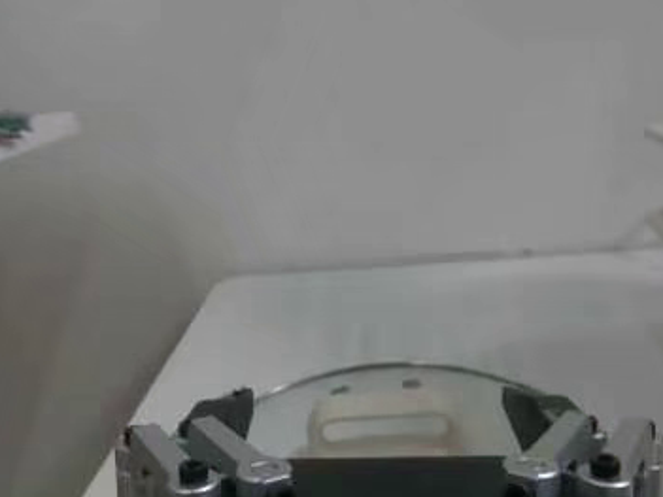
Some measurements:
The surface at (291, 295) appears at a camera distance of 25.9 in.
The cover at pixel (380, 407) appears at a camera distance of 13.6 in.
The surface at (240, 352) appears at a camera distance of 21.9 in.
